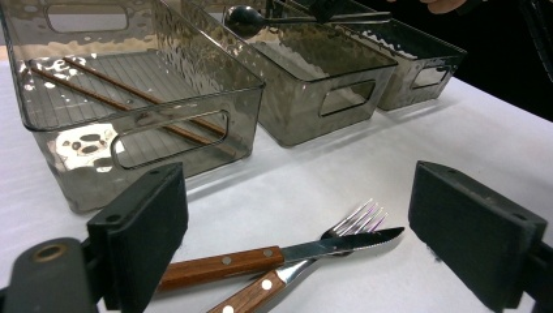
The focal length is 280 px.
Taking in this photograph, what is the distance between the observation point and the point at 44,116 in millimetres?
261

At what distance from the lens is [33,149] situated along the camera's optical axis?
0.23 m

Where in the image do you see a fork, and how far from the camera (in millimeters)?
(330, 232), 218 millimeters

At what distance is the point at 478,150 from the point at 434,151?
0.229 feet

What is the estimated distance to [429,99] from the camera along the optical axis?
445mm

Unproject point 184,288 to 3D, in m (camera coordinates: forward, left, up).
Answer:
(0.170, 0.055, -0.081)

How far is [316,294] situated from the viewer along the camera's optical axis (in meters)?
0.18

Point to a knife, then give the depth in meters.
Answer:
(281, 251), 0.191 meters

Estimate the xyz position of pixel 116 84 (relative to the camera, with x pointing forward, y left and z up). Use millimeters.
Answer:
(318, 179, 82)

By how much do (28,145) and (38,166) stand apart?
0.098ft

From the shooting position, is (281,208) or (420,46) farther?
(420,46)

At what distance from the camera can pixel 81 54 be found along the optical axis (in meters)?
0.36

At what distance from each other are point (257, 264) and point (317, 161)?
13.6 cm

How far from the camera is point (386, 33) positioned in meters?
0.51

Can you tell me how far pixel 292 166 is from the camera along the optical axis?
27.2 cm

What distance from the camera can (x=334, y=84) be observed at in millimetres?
265

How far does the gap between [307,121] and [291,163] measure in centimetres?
4.4

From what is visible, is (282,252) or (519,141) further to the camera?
(519,141)

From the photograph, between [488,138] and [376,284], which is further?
[488,138]
